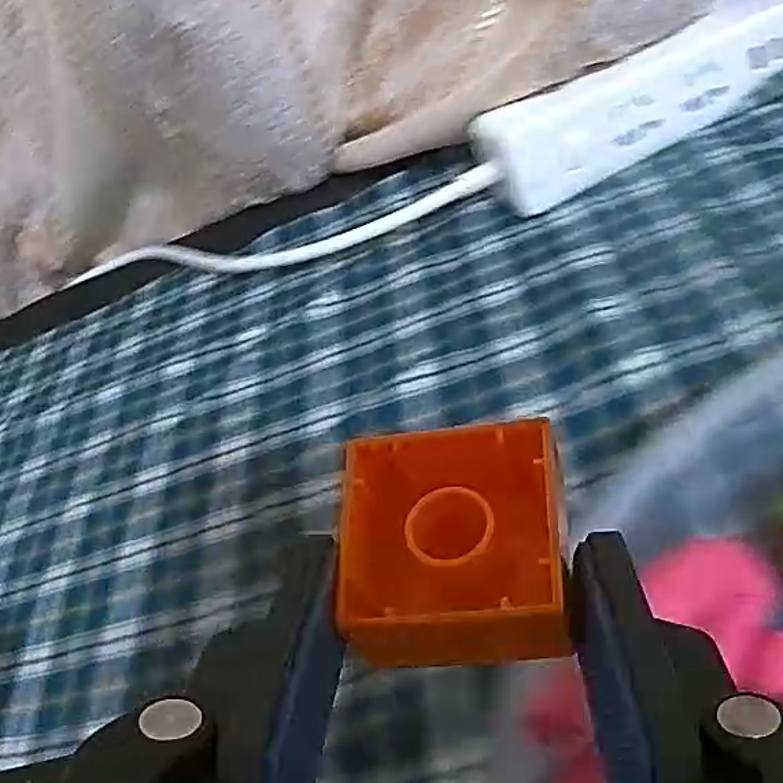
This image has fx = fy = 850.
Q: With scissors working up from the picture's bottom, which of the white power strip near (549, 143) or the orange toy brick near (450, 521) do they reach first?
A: The orange toy brick
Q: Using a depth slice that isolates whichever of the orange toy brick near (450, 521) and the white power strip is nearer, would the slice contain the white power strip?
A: No
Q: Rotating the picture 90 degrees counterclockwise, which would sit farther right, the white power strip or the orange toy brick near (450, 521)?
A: The orange toy brick
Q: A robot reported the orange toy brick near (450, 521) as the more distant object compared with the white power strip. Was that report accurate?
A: No
